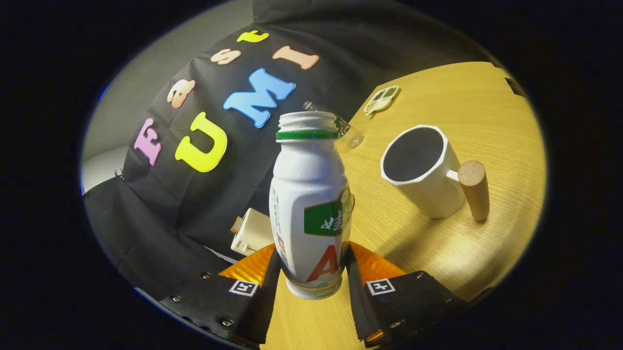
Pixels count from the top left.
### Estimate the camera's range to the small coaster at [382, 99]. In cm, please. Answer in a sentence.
I'd say 54.1cm.

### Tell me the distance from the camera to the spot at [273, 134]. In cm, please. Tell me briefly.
Roughly 76.8cm from the viewpoint.

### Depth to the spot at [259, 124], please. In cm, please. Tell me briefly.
74.0cm.

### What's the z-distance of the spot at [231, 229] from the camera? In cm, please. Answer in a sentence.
It's about 48.1cm away.

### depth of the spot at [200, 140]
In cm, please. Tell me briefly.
Close to 66.4cm.

